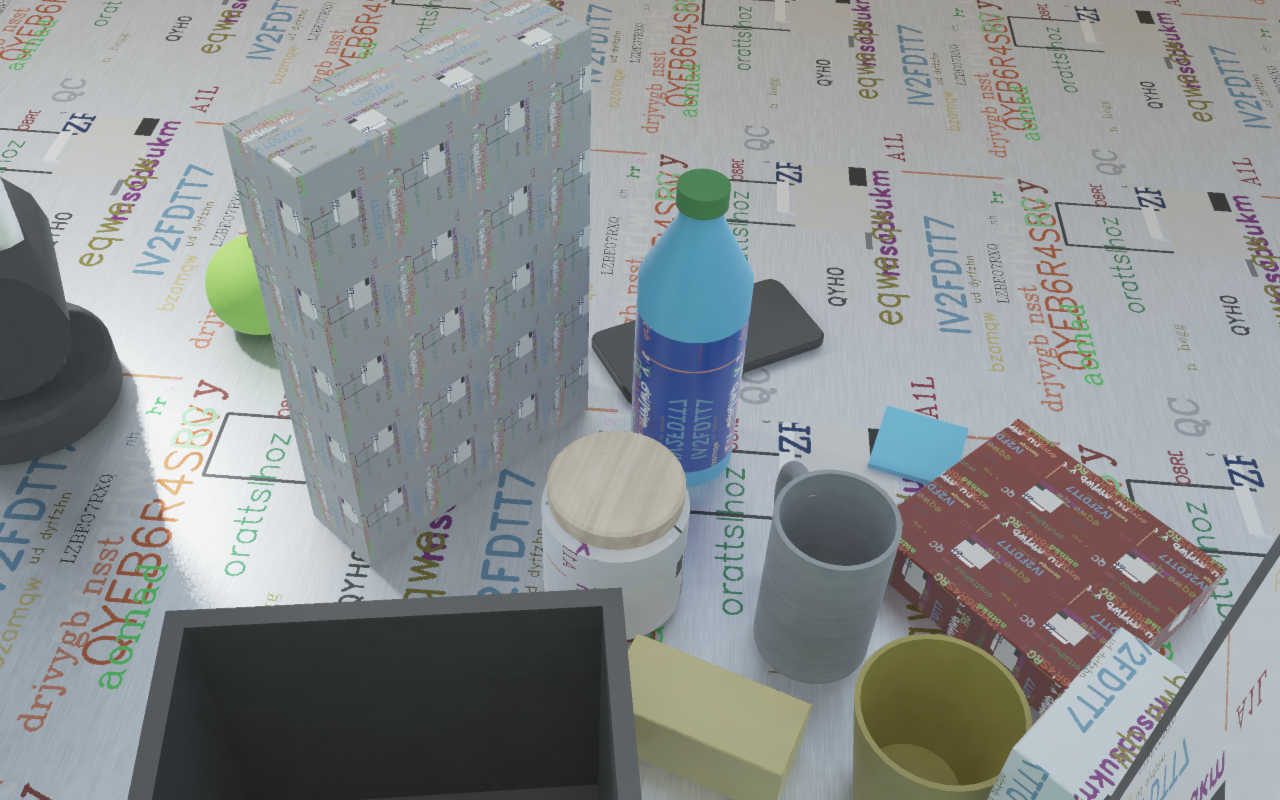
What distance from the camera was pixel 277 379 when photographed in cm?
89.4

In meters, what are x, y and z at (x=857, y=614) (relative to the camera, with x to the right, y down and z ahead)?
(0.118, 0.116, 0.694)

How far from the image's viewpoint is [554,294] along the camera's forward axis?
2.560 ft

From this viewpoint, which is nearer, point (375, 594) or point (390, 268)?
point (390, 268)

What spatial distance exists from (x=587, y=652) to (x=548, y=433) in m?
0.287

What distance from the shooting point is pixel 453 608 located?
0.565m

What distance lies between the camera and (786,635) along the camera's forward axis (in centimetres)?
71.7

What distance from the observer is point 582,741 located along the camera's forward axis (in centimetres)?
65.4

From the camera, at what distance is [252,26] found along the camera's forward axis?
121.5cm

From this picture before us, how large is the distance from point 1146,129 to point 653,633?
2.311 feet

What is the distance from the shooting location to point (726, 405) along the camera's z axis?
0.797m

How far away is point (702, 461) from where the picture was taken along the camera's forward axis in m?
0.824

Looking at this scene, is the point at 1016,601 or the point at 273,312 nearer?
the point at 273,312

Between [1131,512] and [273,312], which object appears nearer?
[273,312]

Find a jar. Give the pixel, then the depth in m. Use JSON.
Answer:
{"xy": [618, 524], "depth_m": 0.686}

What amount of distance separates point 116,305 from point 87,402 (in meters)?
0.128

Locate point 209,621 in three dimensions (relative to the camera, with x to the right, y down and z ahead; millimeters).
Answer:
(-187, 96, 556)

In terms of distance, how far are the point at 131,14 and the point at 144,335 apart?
460mm
